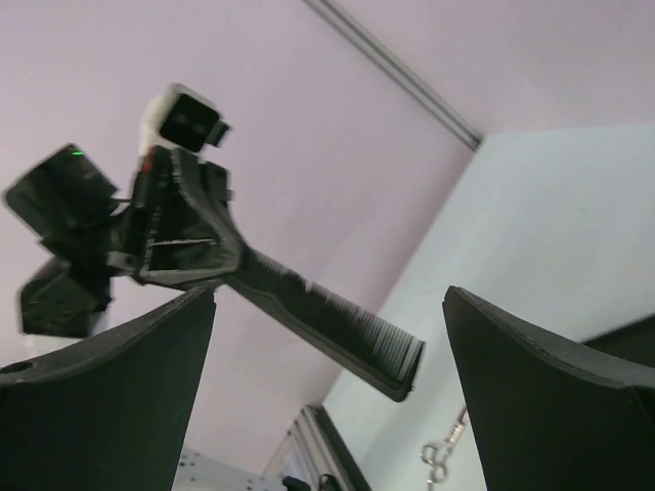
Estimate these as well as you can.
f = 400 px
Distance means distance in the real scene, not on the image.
What's the spatial distance between the spot at pixel (191, 417) and the spot at pixel (362, 151)? 673 mm
If I drew a straight line from the comb seen at (328, 317) to the spot at pixel (542, 234), how long would it be? 556 mm
